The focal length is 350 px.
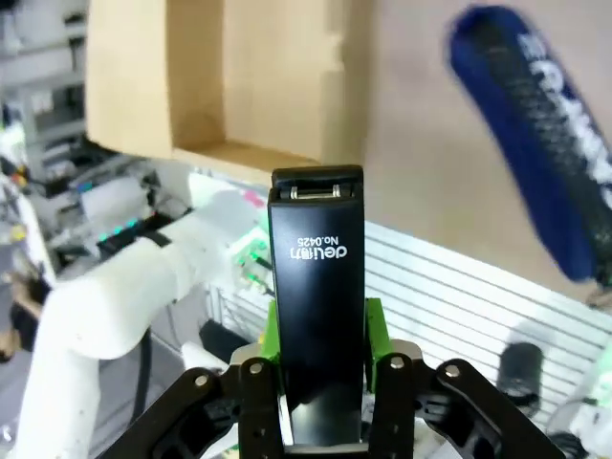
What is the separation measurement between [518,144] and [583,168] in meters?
0.051

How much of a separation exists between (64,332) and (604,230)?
22.06 inches

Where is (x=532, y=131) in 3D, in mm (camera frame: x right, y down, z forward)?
(144, -67, 182)

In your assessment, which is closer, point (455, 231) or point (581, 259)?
point (581, 259)

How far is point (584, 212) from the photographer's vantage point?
0.566 feet

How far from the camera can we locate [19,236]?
1679mm

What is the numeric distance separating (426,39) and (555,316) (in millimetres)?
423

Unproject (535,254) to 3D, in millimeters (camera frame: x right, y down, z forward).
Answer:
(215, 17, 279)

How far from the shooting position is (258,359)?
118 millimetres

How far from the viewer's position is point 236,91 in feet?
1.238

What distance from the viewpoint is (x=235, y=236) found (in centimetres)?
59.3

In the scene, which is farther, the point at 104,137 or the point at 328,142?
the point at 104,137

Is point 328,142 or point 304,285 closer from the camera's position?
point 304,285

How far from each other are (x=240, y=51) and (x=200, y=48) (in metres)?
0.046

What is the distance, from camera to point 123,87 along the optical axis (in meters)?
0.351

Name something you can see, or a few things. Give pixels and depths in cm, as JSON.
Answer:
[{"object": "pouch", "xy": [540, 143], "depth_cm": 18.2}, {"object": "small black stapler", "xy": [316, 277], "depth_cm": 11.4}, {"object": "box", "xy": [259, 77], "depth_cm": 35.4}]

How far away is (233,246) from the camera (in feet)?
1.922

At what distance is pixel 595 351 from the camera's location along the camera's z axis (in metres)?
0.386
